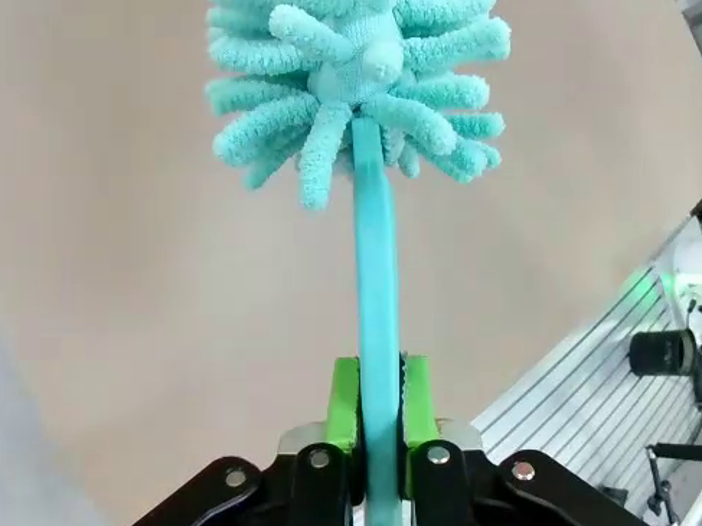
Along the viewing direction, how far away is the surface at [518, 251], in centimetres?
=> That's 51.1 centimetres.
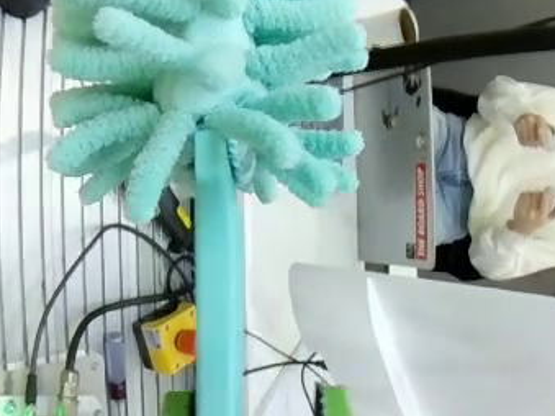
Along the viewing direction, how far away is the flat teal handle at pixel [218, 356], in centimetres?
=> That's 12.3 centimetres.
